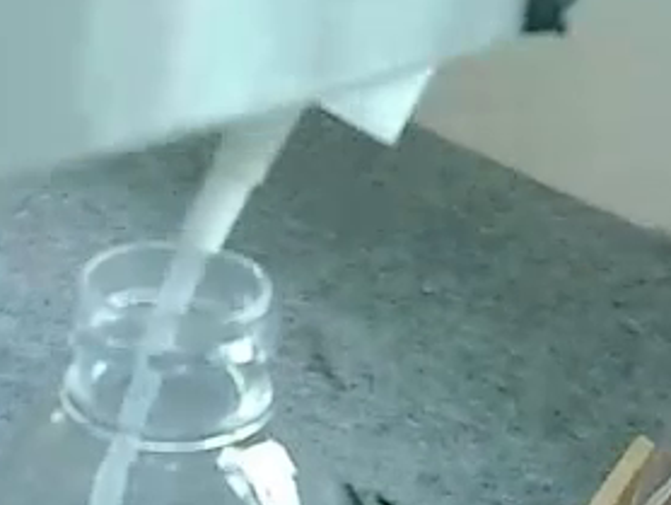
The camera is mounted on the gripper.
<question>Along the camera's optical axis, how much farther is the spot at pixel (397, 158) than the tube at (114, 474)?</question>
<answer>43.7 cm, approximately.</answer>
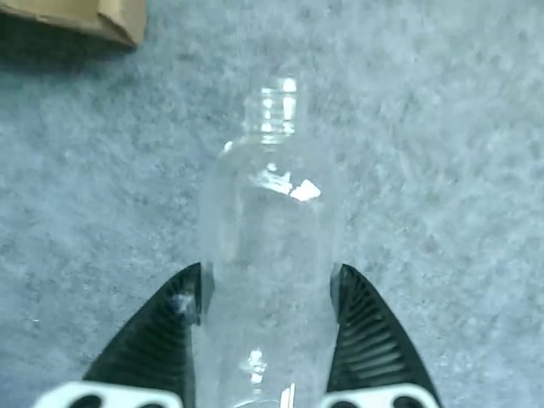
<question>Along the camera's optical axis, how much farther is the spot at pixel (498, 138) than the spot at pixel (20, 65)?</question>
<answer>3.2 cm, approximately.</answer>
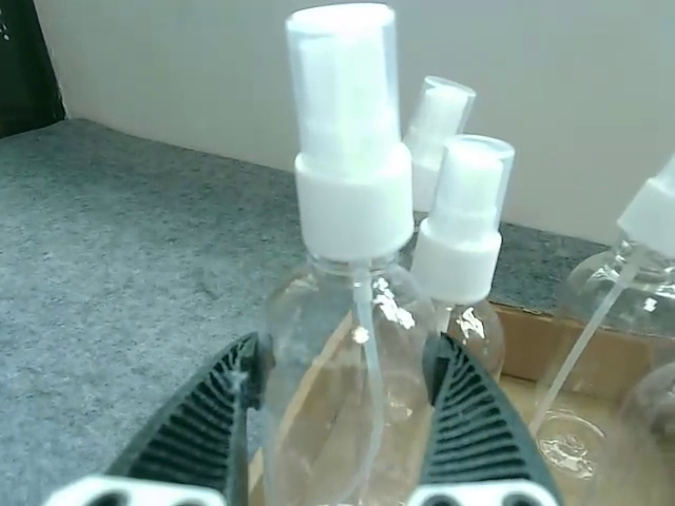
<question>Along the camera's optical axis, how much farther is the pale room wall at (580, 85) than the box wall at (548, 337)?</question>
<answer>10.0 cm, approximately.</answer>
